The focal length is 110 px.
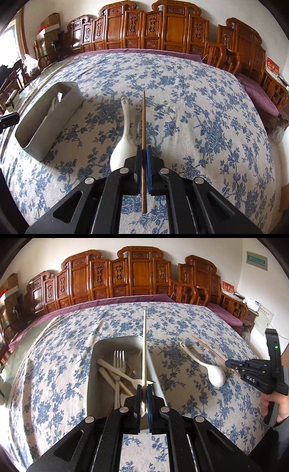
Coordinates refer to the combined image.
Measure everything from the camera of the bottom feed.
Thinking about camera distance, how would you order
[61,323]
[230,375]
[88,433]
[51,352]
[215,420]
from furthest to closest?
[61,323], [51,352], [230,375], [215,420], [88,433]

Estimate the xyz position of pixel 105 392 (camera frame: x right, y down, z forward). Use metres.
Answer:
(-0.082, 0.068, 0.219)

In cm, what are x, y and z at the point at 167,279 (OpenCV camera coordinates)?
(27.0, -94.1, 102.5)

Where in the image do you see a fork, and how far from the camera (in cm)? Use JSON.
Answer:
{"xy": [120, 360], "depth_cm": 24.6}

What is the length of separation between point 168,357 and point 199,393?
12.6cm

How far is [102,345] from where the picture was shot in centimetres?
25.9

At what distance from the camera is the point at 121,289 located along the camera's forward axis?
103.4 centimetres

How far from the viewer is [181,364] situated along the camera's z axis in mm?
282

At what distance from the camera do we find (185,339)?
1.180 feet

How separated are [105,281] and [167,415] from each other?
1337 mm

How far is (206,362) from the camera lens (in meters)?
0.288

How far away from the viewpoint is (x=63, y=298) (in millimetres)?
919

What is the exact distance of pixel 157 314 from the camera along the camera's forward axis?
482mm

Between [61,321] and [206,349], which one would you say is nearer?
[206,349]

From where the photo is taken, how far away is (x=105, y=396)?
0.698 feet

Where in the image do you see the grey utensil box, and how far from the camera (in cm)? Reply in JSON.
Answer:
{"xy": [115, 344], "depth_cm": 27.2}

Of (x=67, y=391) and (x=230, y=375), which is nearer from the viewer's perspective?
(x=67, y=391)

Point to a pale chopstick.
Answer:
[144,349]

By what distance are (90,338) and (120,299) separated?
2.691ft

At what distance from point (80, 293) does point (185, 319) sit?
3.939 ft
